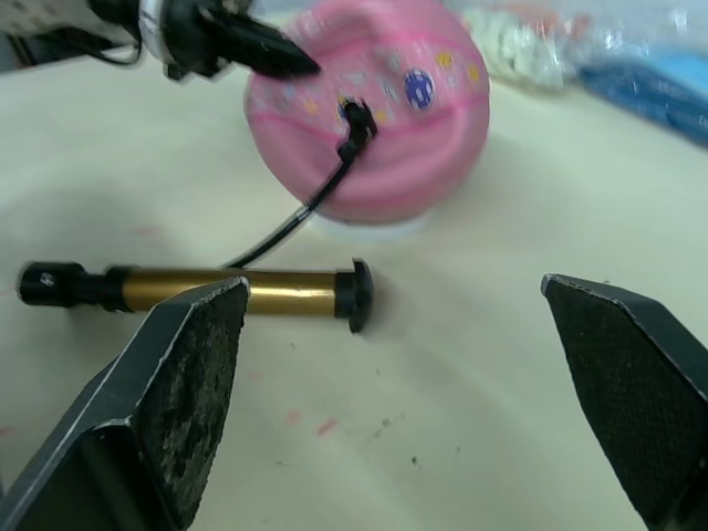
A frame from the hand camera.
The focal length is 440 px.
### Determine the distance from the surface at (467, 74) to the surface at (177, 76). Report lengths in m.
About 0.203m

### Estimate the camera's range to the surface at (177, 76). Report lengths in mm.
About 312mm

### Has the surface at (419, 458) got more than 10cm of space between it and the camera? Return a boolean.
True

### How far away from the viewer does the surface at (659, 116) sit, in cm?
About 47.5cm

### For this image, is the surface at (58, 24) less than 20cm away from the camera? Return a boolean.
False

